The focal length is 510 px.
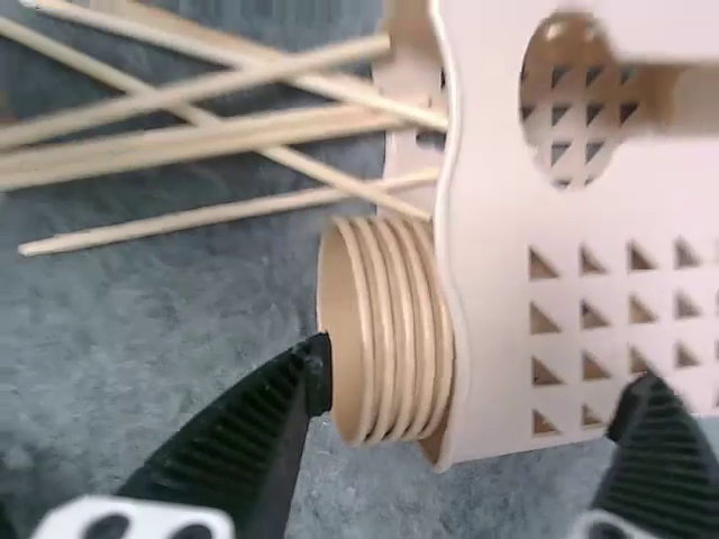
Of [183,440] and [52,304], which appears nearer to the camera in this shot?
[183,440]

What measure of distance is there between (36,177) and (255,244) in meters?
0.08

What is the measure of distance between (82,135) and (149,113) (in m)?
0.03

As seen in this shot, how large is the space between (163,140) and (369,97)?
0.265 feet

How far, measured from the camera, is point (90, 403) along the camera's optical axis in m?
0.20

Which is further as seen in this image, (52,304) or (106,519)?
(52,304)

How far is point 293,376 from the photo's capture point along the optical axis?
0.360ft

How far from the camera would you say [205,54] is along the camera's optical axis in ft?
0.64

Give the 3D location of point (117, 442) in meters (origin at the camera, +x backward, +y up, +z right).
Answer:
(-0.199, -0.070, -0.091)

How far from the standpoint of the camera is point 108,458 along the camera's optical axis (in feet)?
0.65

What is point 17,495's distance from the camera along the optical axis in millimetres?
194

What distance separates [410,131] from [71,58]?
5.16 inches

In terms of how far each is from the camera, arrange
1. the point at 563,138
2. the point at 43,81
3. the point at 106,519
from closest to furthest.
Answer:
the point at 106,519 < the point at 43,81 < the point at 563,138

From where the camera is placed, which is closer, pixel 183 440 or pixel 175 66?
pixel 183 440

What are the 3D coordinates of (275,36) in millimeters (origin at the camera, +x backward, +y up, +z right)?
(-200, 89, -30)

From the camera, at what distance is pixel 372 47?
20.3 cm

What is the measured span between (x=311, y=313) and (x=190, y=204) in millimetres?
64

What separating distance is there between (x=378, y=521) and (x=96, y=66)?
0.21 meters

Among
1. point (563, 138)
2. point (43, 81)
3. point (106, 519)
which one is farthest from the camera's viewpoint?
point (563, 138)

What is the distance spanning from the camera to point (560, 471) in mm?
239

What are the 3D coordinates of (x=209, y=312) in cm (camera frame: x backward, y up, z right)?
(-20.2, -2.0, -5.6)

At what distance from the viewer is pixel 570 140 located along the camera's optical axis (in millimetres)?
223

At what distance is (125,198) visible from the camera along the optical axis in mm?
193
